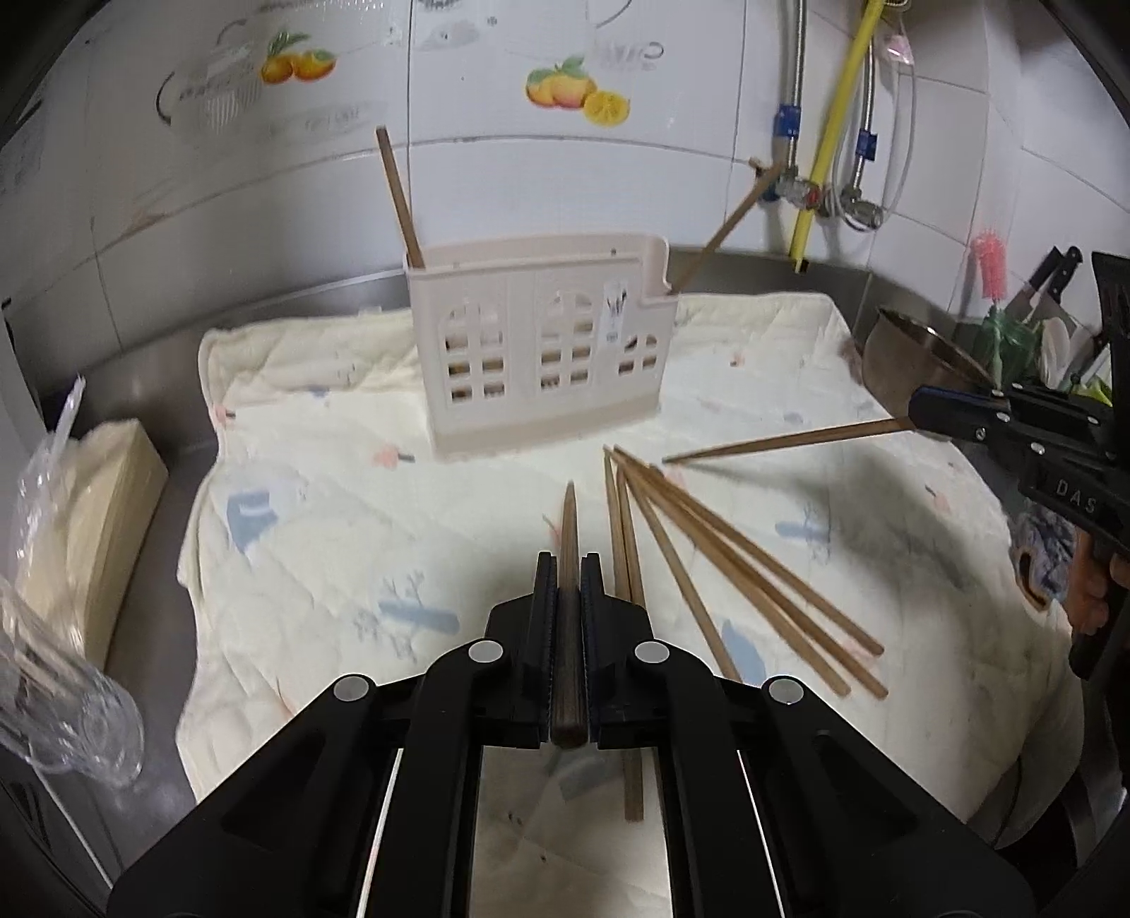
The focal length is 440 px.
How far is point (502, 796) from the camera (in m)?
0.145
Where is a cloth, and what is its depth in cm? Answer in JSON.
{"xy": [296, 451], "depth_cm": 29.5}
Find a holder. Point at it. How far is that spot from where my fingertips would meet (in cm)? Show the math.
Where the fingertips would meet: pixel (568, 569), depth ~ 13.1 cm
Holder: pixel (540, 350), depth ~ 27.9 cm
Ahead = object depth - fingertip depth = 27.9 - 13.1 = 14.8 cm
Right of the fingertips ~ -1.9 cm
Down from the fingertips ~ -10.4 cm
Straight-line distance = sqrt(ahead**2 + right**2 + down**2) = sqrt(14.8**2 + (-1.9)**2 + (-10.4)**2) = 18.2 cm
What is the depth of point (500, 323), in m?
0.255
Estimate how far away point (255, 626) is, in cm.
19.0
